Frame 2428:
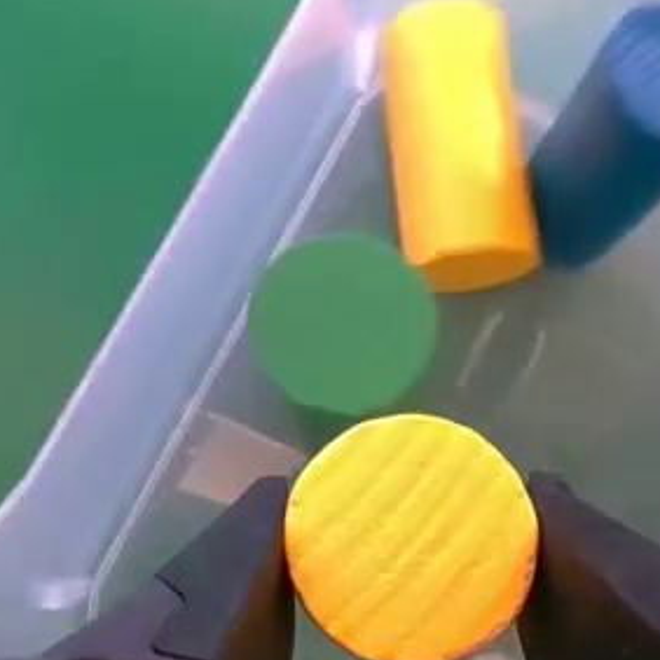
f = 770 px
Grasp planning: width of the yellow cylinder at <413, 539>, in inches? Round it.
1 in
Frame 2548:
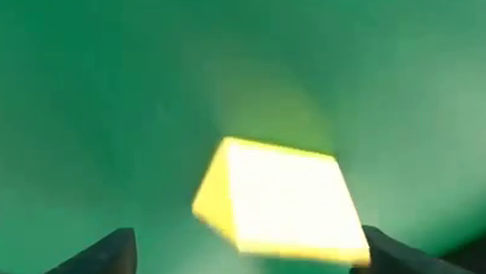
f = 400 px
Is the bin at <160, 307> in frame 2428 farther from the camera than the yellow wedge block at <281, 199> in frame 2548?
Yep
